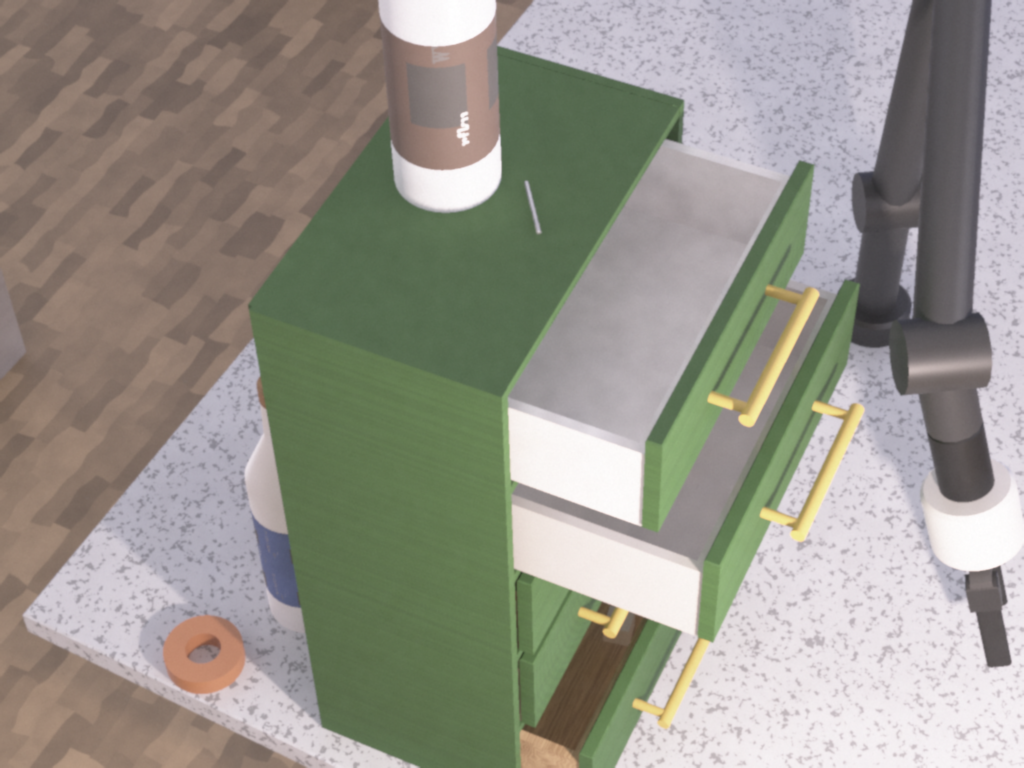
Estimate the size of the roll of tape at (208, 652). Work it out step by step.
Physical size ≈ 7.1 cm
Opposite edges: (165, 664), (243, 644)
Apparent size = sqrt((243 - 165)^2 + (664 - 644)^2) = 81 px
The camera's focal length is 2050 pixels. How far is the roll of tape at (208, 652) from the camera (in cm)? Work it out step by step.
Depth = focal length * physical size / apparent size = 2050 * 7.1 / 81 = 179.7 cm
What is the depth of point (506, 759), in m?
1.67
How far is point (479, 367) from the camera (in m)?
1.34
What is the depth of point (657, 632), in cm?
172.0
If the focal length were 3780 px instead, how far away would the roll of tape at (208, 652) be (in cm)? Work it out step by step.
Depth = focal length * physical size / apparent size = 3780 * 7.1 / 81 = 331.3 cm
